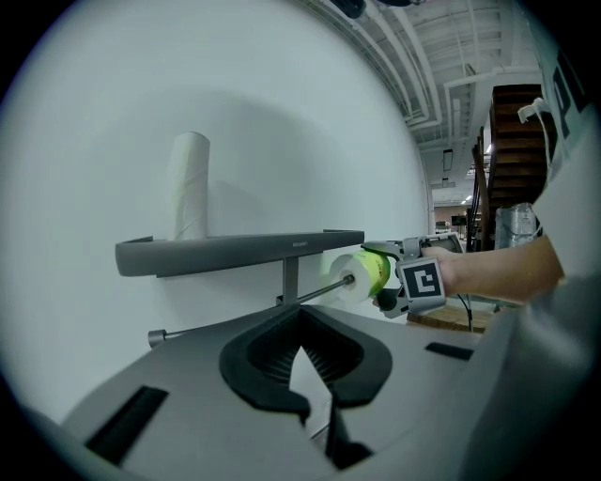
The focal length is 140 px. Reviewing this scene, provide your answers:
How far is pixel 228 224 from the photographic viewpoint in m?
0.181

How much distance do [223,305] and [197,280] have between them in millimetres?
53

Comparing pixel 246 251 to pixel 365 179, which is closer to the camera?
pixel 246 251

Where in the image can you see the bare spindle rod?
(322, 291)

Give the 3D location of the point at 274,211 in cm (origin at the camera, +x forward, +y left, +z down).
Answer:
(22.4, 3.9, -4.1)

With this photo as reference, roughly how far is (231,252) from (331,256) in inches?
10.01

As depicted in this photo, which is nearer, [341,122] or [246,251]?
[246,251]

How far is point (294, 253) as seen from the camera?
0.132m

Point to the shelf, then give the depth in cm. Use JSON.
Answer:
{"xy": [240, 250], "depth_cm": 10.1}

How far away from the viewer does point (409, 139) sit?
1127 mm

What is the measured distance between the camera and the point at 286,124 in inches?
8.91

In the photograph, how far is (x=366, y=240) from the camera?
41.4 centimetres

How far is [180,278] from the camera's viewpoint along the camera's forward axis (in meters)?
0.144

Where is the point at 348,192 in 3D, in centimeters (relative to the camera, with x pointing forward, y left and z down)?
(34.8, -13.0, -11.7)

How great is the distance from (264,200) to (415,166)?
66.47 inches

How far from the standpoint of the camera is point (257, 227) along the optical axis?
207 millimetres

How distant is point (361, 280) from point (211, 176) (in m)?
0.278

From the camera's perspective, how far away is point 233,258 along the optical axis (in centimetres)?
9.8

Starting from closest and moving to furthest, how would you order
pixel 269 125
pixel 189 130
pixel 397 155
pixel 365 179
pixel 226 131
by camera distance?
pixel 189 130, pixel 226 131, pixel 269 125, pixel 365 179, pixel 397 155
